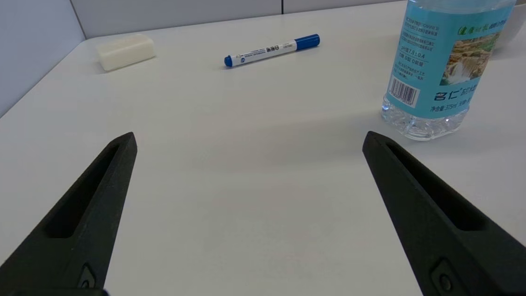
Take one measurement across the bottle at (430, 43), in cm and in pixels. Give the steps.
Physical size ≈ 6.6 cm
Opposite edges: (401, 29), (484, 69)
Size in the image = √((484 − 401)² + (69 − 29)²) = 92 px
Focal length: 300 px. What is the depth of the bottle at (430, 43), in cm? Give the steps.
Depth = focal length × physical size / size in the image = 300 × 6.6 / 92 = 21.5 cm
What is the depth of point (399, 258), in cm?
18.3
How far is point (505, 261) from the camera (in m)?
0.066
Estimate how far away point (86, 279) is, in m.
0.073
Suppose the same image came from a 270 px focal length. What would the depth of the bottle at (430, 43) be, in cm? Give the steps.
Depth = focal length × physical size / size in the image = 270 × 6.6 / 92 = 19.4 cm
